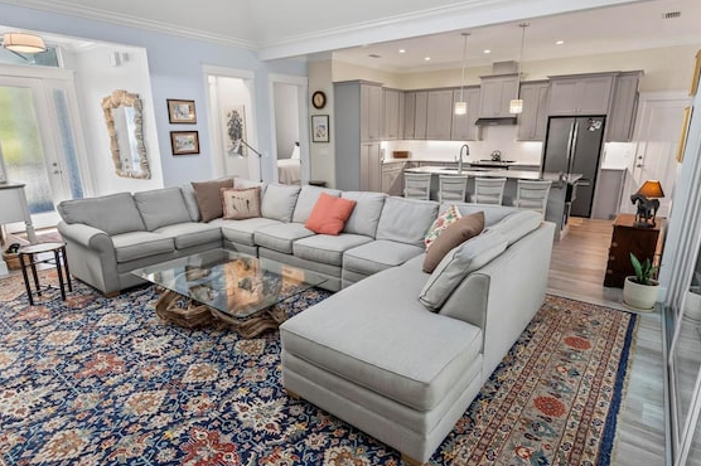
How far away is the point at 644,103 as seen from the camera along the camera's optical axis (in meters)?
6.71

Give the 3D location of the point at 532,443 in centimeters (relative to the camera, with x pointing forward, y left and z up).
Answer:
(195, -90, -105)

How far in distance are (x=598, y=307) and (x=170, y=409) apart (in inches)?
134

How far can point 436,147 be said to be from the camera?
940 cm

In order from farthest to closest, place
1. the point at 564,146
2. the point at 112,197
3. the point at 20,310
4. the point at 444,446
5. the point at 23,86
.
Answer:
the point at 564,146
the point at 23,86
the point at 112,197
the point at 20,310
the point at 444,446

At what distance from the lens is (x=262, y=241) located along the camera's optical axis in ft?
13.6

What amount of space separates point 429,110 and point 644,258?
20.6ft

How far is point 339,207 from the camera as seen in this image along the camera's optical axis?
406 centimetres

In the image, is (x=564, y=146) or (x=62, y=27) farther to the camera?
(x=564, y=146)

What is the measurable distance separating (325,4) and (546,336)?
472 centimetres

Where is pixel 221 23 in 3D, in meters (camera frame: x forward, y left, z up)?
(5.78, 1.89, 3.07)

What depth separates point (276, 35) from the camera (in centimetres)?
619

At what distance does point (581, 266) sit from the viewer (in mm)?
4518

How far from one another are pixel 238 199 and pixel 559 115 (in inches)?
232

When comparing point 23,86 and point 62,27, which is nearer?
point 62,27

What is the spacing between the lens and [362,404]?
1882 millimetres

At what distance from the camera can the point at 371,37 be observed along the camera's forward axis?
5269 mm

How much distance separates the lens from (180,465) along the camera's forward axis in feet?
6.01

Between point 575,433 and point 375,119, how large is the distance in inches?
272

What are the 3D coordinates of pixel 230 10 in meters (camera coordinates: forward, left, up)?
(5.66, 1.73, 3.19)

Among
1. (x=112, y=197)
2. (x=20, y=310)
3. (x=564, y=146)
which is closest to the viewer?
(x=20, y=310)

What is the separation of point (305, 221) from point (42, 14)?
371cm

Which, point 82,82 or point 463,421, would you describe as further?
point 82,82
